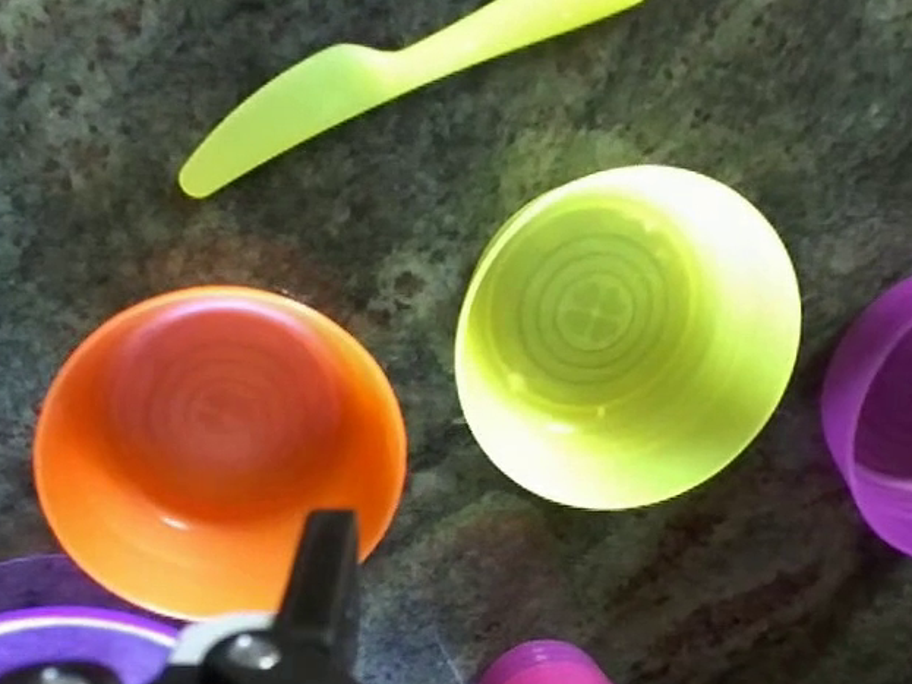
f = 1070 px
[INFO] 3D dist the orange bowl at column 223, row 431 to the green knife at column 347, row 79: 13 centimetres
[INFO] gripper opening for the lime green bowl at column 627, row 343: 12 centimetres
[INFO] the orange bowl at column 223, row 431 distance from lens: 39 centimetres
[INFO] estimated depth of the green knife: 35 centimetres
